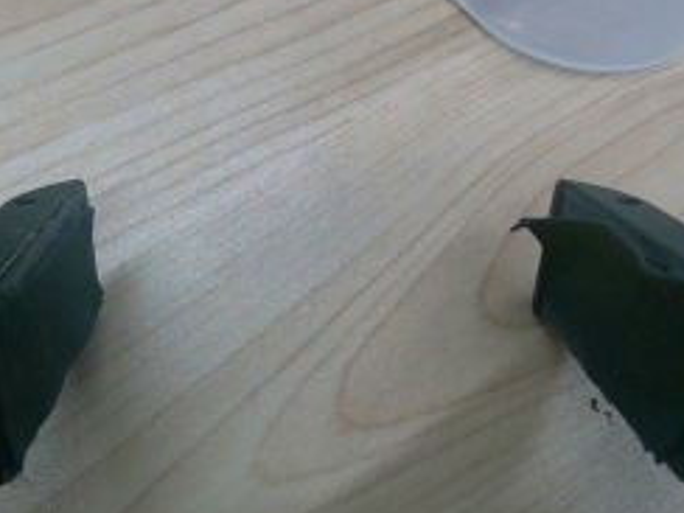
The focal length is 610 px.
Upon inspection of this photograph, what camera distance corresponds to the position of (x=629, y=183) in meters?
0.125

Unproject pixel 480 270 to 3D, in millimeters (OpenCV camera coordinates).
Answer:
(25, 2, 114)

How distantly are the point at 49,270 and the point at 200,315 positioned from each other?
0.035 meters

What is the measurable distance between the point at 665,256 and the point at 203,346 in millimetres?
69

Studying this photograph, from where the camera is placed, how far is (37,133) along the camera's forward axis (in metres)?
0.114

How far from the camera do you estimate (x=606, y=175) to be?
0.125m

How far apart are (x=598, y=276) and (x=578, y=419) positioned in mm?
32

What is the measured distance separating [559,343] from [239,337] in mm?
55

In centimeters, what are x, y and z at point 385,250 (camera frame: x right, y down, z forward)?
(0.8, -0.1, 11.3)

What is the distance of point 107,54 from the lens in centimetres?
12.3

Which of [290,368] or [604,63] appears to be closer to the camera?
[290,368]

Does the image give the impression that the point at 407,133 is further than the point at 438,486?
Yes

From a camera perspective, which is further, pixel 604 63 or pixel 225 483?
pixel 604 63

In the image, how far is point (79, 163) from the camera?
0.113 m

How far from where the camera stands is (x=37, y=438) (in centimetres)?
9.4

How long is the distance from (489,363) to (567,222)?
30 mm

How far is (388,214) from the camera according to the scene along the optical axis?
116 millimetres

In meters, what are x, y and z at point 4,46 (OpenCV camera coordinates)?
(-0.072, -0.045, 0.121)

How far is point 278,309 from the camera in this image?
0.350ft

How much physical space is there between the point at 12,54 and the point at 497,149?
102 millimetres

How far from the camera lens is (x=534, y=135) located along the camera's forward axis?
0.126 metres
